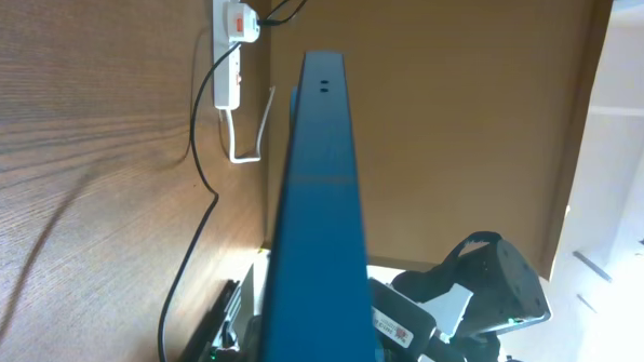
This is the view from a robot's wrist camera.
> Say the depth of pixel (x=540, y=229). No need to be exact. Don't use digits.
ninety-two centimetres
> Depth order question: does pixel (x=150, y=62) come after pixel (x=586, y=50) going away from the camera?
no
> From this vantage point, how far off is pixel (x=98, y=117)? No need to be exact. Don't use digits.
twenty-nine centimetres
